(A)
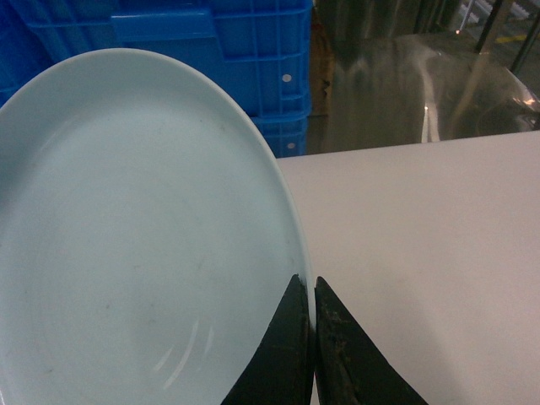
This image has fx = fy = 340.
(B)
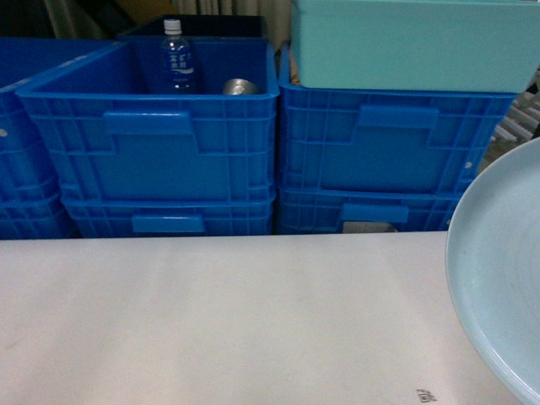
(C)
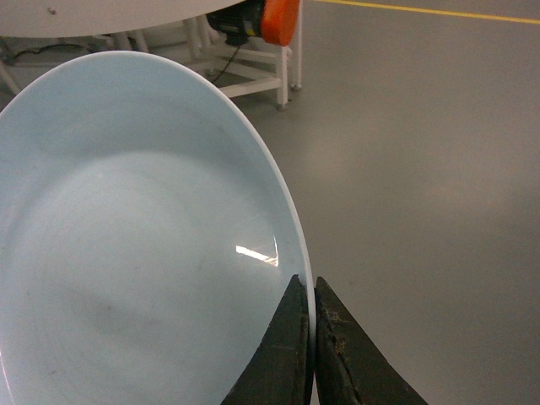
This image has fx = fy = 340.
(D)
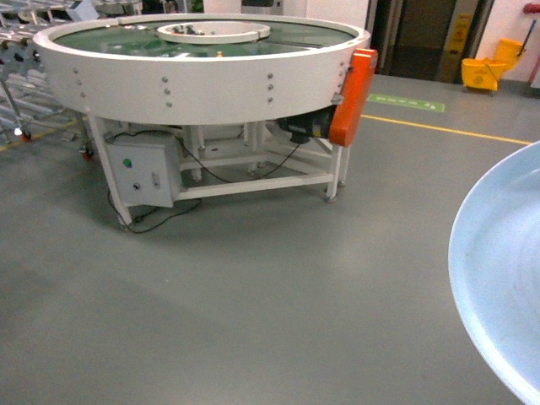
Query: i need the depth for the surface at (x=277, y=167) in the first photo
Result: Maybe 9.1 cm.
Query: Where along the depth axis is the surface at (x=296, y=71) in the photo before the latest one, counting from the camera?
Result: Somewhere near 178.3 cm.
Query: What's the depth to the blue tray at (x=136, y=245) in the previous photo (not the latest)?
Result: About 13.4 cm from the camera.
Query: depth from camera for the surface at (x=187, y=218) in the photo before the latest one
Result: The surface at (x=187, y=218) in the photo before the latest one sits about 12.8 cm away.
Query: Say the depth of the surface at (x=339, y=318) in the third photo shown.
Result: Approximately 7.8 cm.
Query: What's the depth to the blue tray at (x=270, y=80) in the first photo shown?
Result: Roughly 41.2 cm.
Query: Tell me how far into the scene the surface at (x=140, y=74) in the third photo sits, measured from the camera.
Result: Close to 12.3 cm.
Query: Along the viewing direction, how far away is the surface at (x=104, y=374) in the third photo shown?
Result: Roughly 13.0 cm from the viewpoint.
